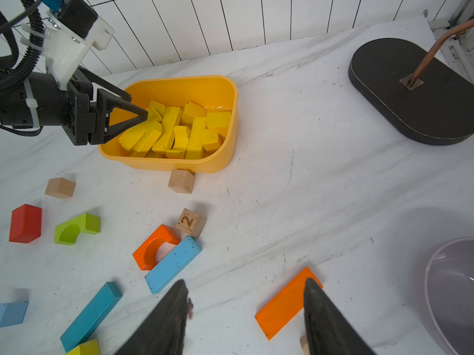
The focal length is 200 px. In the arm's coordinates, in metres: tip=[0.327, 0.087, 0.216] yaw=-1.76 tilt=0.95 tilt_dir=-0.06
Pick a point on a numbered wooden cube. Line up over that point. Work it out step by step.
Numbered wooden cube: pixel (191, 221)
Going straight down, the gripper lands at: (270, 288)
Error right in the picture ≈ -0.112 m
Error up in the picture ≈ 0.083 m
Picture right, in the arm's axes = (cos(yaw), sin(yaw)) = (cos(-1.76), sin(-1.76)) = (-0.188, -0.982)
Picture up, in the arm's axes = (-sin(yaw), cos(yaw)) = (0.982, -0.188)
Move = error right × picture right + error up × picture up = -0.112 × (-0.188, -0.982) + 0.083 × (0.982, -0.188) = (0.103, 0.094) m
Target = tip + move = (0.327, 0.087) + (0.103, 0.094) = (0.430, 0.181) m
Distance to move = √(0.103² + 0.094²) = 0.139 m
Already lined up (within 0.02 m)? 0.139 ≥ 0.02, so no
